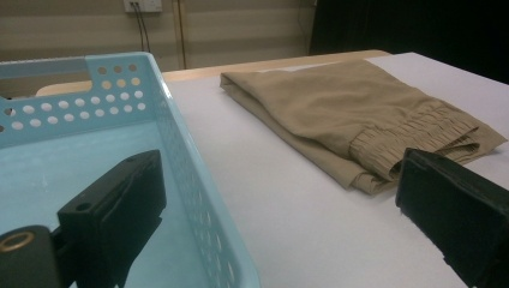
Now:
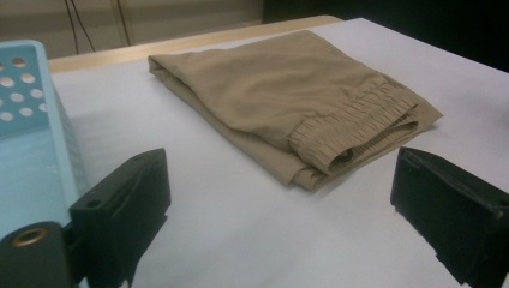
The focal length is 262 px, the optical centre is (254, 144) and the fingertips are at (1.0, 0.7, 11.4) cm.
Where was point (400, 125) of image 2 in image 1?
[459, 145]
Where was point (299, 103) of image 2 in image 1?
[358, 118]
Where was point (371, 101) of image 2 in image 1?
[429, 121]
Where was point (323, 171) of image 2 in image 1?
[384, 176]
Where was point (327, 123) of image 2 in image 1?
[386, 135]
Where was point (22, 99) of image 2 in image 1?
[127, 97]
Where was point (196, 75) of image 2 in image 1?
[263, 88]
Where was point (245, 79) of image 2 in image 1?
[306, 96]
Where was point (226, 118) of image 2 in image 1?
[290, 125]
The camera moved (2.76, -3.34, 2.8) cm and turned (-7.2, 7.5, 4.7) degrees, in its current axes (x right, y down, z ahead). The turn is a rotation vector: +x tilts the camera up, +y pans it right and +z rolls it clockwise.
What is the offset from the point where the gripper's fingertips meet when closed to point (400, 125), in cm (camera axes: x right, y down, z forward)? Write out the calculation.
Same point in image 1: (459, 145)
Lens distortion: small
Without the rotation = (459, 145) rotated by (7.2, -7.5, -4.7) degrees = (409, 99)
Parallax in y = 99 - 125 = -26 px
Pixels from centre = 99 - 144 = -45 px
Depth = (focal length × move down - pixels from centre × move ahead) / parallax = (262 × (-3.34) - (-45) × 2.8) / (-26) = (-875.08 - (-126)) / (-26) = -749.08 / (-26) = 28.8 cm
Right of the camera ≈ 16.2 cm
Down from the camera ≈ -2.1 cm
From the fingertips = (right, down, depth) - fingertips = (16.2, -2.1, 28.8) - (1.0, 0.7, 11.4) = (15.2, -2.8, 17.4) cm
Between the fingers? no
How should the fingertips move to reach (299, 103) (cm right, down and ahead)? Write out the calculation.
Same point in image 1: (358, 118)
Lens distortion: small
Without the rotation = (358, 118) rotated by (7.2, -7.5, -4.7) degrees = (318, 79)
Parallax in y = 79 - 103 = -24 px
Pixels from centre = 79 - 144 = -65 px
Depth = (focal length × move down - pixels from centre × move ahead) / parallax = (262 × (-3.34) - (-65) × 2.8) / (-24) = (-875.08 - (-182)) / (-24) = -693.08 / (-24) = 28.9 cm
Right of the camera = (x - centre x) × depth / focal length = (299 - 254) × 28.9 / 262 = 5.0 cm
Down from the camera = (y - centre y) × depth / focal length = (103 - 144) × 28.9 / 262 = -4.5 cm
From the fingertips = (right, down, depth) - fingertips = (5.0, -4.5, 28.9) - (1.0, 0.7, 11.4) = (4.0, -5.2, 17.5) cm
Between the fingers? no
